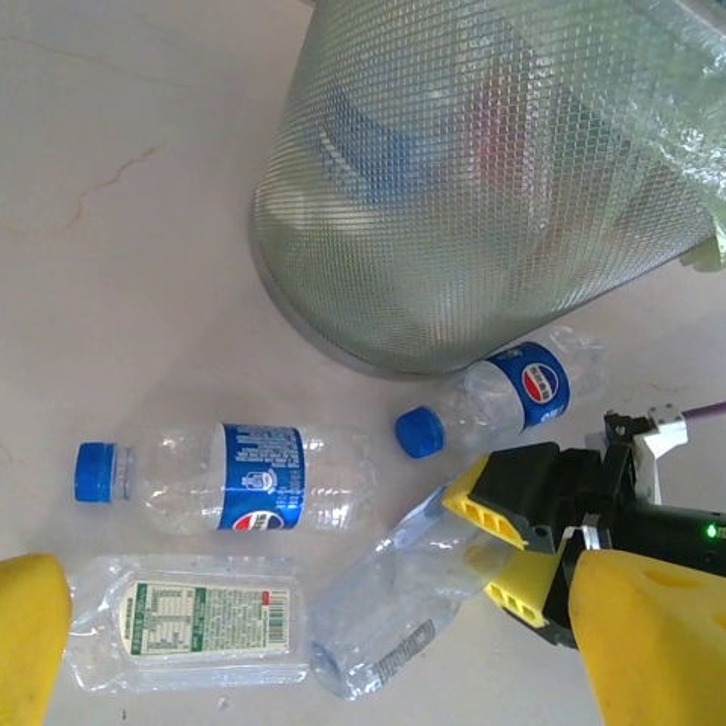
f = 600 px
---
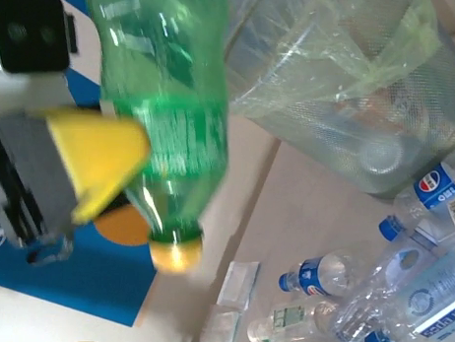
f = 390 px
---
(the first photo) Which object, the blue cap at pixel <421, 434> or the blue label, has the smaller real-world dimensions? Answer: The blue cap
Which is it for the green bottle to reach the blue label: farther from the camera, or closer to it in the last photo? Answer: Farther
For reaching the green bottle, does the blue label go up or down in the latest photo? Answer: Up
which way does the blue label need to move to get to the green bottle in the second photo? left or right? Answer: Left
